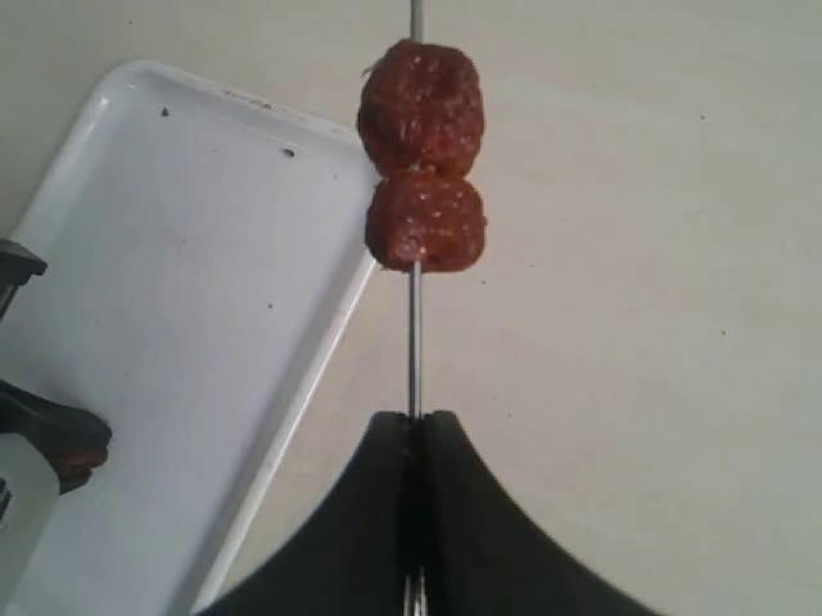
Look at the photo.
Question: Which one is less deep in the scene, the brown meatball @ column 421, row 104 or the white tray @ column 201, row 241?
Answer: the brown meatball

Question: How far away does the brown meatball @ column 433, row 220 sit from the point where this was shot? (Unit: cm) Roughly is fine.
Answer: approx. 11cm

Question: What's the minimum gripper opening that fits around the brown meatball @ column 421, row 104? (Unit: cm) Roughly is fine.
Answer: approx. 2cm

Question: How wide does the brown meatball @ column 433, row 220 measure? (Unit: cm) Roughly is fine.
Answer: approx. 2cm

